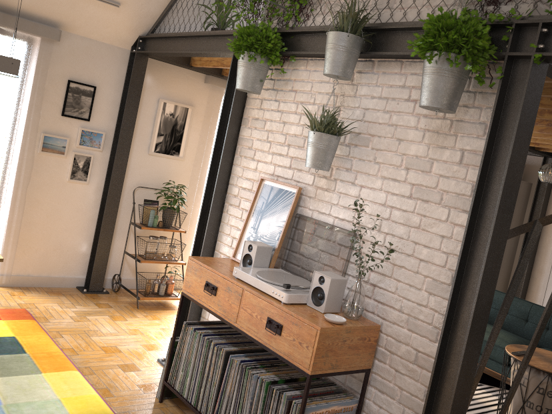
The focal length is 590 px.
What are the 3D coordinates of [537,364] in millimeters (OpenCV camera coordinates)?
(1904, 1144, 4273)

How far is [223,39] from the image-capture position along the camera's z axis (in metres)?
4.50

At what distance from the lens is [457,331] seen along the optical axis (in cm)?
267

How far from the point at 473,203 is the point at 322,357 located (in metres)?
1.01

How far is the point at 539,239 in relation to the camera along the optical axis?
7288mm

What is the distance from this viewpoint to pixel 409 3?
10.3 feet

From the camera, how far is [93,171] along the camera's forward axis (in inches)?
226

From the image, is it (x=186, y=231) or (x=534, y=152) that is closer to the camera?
(x=186, y=231)

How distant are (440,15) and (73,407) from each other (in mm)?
2936

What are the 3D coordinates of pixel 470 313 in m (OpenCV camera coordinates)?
(0.87, 0.48, 2.63)

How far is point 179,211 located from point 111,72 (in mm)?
1493

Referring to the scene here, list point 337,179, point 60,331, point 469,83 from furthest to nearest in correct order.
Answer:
point 60,331 > point 337,179 > point 469,83

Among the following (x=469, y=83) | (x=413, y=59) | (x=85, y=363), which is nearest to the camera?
(x=469, y=83)

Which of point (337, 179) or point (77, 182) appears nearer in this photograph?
point (337, 179)

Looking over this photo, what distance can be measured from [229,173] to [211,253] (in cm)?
60

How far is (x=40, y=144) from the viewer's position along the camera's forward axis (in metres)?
5.38

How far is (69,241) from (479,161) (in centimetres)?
425

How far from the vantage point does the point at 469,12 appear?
2.66m

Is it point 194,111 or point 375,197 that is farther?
point 194,111

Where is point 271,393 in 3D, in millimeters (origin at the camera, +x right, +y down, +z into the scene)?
(-21, 939, 3009)

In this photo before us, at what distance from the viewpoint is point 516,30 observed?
2549 mm

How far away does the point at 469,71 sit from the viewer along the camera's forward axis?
104 inches

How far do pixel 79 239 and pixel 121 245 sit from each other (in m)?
0.44
